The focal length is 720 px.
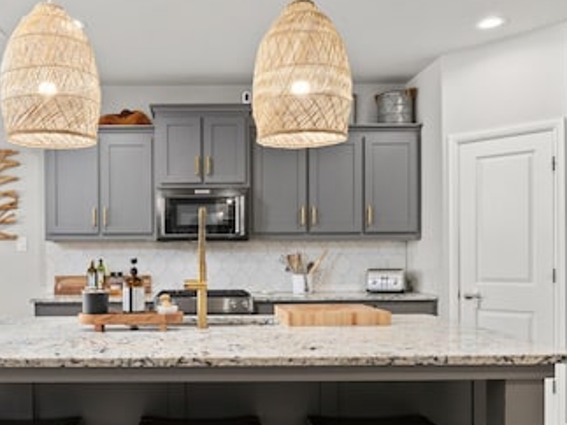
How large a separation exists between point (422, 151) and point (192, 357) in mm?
4069

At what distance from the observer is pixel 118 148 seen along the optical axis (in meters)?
5.55

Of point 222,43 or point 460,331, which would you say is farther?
point 222,43

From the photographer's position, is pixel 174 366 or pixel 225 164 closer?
pixel 174 366

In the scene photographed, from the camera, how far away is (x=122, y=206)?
5538mm

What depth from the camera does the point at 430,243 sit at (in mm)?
5600

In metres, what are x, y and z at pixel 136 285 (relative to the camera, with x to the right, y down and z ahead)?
(-0.60, 0.29, 2.87)

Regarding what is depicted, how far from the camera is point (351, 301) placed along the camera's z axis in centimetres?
547

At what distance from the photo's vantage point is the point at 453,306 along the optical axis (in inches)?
207

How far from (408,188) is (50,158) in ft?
9.15

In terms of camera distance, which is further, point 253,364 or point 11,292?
point 11,292

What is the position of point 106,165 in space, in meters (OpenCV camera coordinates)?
(-1.38, -0.36, 5.53)

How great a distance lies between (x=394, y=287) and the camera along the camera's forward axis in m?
5.77

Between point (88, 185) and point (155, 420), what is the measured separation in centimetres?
342

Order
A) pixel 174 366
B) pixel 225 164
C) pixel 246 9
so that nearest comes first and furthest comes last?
pixel 174 366 → pixel 246 9 → pixel 225 164

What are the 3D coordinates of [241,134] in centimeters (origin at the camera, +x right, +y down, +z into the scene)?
(-33, -60, 562)

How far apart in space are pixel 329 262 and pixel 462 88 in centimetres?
171

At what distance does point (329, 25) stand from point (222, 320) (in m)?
1.42

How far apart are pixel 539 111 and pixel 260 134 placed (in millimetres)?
2983

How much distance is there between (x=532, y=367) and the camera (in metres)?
2.25

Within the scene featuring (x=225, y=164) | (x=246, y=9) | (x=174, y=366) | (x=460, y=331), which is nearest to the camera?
(x=174, y=366)

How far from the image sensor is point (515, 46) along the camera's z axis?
5.05 metres

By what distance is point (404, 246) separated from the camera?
20.2ft
